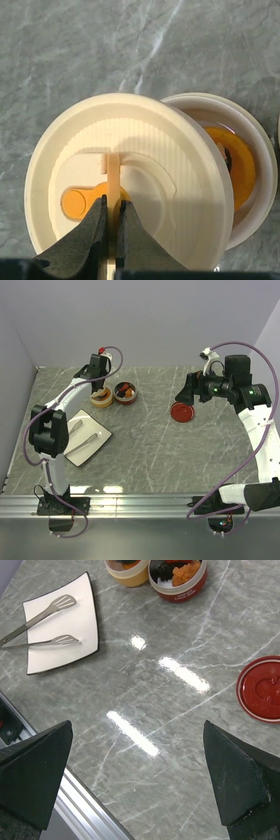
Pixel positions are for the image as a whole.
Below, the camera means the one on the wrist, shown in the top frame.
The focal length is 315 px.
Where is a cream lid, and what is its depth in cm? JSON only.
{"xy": [148, 159], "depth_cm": 15.8}
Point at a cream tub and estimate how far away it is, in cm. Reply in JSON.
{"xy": [250, 163], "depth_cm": 21.1}
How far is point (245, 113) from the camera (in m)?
0.202
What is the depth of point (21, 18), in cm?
32.2
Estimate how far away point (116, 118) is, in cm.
16.5
